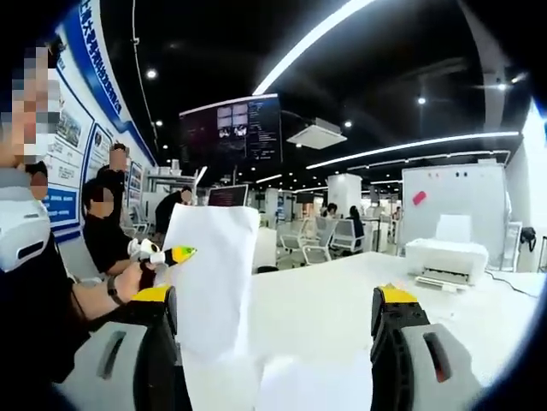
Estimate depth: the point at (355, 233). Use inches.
The camera is 112.1 inches from the point at (355, 233).
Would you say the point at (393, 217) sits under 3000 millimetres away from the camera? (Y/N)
N
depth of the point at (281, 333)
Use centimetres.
The camera is 33.2 centimetres from the point at (281, 333).
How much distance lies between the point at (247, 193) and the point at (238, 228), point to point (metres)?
roughly 0.508 metres
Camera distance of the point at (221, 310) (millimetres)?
Maybe 254 millimetres.
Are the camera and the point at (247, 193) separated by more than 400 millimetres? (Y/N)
Y
